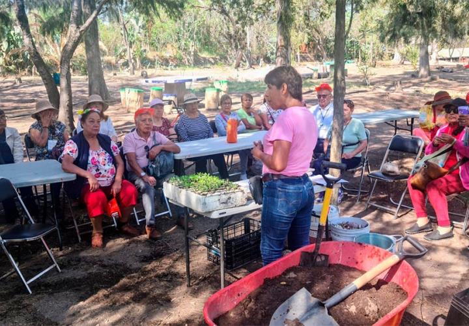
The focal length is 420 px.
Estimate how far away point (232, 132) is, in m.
5.883
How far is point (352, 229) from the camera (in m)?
4.020
